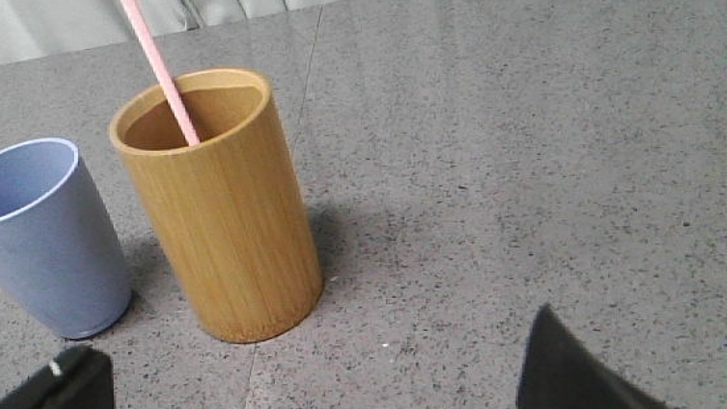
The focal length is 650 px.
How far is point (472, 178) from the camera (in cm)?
43.5
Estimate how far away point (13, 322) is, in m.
0.431
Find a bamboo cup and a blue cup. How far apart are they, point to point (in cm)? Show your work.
Bamboo cup: pixel (220, 197), depth ≈ 30.5 cm
Blue cup: pixel (27, 211), depth ≈ 33.1 cm
Gap in the image plane ≈ 10.1 cm
Depth gap = 33.1 − 30.5 = 2.6 cm
Straight-line distance = √(gap in the image plane² + depth gap²) = √(10.1² + 2.6²) = 10.4 cm
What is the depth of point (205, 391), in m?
0.349
